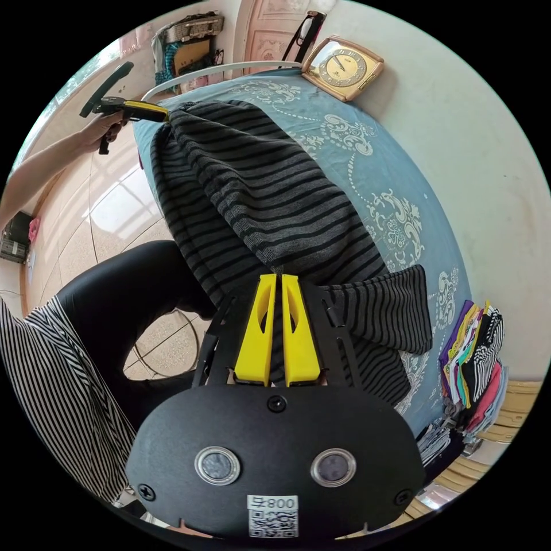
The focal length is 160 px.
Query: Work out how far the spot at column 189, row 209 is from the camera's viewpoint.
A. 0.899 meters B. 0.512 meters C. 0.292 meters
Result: C
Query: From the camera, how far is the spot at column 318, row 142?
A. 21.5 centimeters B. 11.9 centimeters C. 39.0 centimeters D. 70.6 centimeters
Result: C
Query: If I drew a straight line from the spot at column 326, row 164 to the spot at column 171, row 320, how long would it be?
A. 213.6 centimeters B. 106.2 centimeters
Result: B
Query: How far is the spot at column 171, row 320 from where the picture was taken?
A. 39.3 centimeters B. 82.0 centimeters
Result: B
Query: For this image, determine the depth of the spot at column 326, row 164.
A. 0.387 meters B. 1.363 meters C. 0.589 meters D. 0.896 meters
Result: A
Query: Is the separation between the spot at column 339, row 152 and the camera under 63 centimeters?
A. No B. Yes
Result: B
